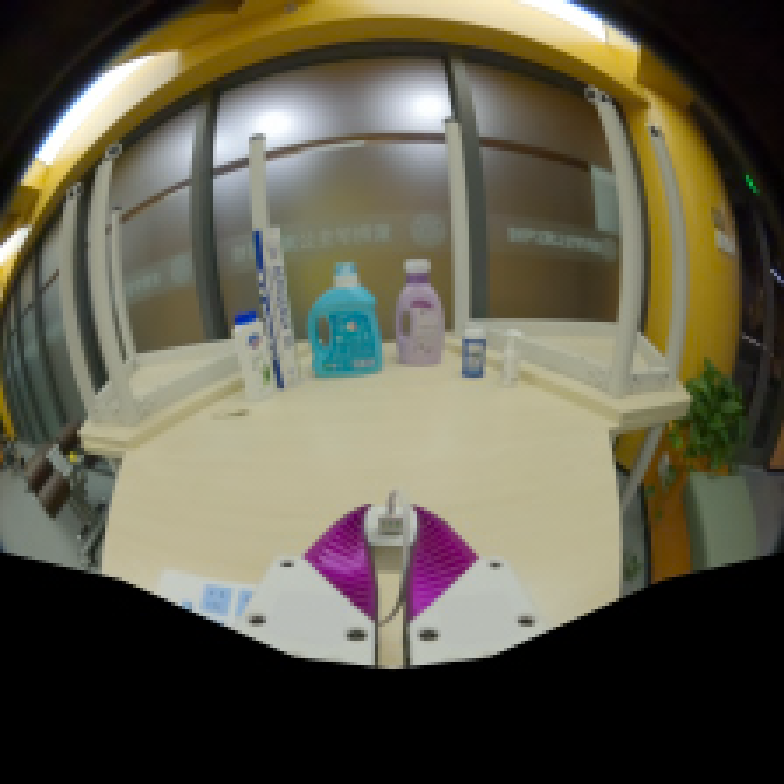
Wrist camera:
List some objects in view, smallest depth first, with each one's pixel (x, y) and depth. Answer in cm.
1. blue and white box: [267, 246], 57.7 cm
2. small white bottle: [250, 337], 61.6 cm
3. small white bottle: [512, 344], 63.0 cm
4. blue detergent bottle: [355, 348], 73.2 cm
5. purple detergent bottle: [418, 309], 73.9 cm

